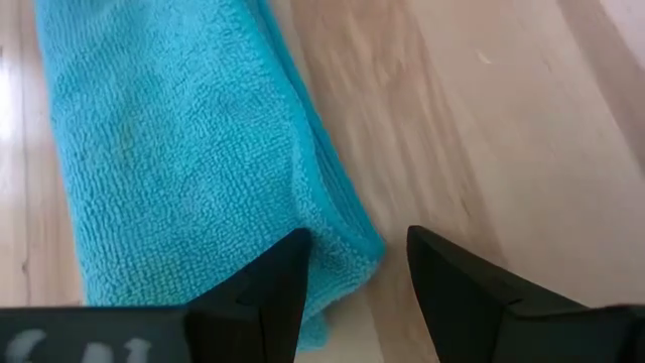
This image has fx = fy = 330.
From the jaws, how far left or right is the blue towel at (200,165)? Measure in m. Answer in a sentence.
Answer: The side offset from the fingertips to the blue towel at (200,165) works out to 0.058 m left.
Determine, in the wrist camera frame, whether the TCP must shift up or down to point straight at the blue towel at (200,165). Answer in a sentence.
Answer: In the gripper's camera frame, the direction toward the blue towel at (200,165) is up.
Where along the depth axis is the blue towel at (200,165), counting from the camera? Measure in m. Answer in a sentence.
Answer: The distance from the camera to the blue towel at (200,165) is 0.123 m.
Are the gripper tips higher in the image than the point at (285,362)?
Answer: Yes.
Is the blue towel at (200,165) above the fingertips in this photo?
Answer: Yes.
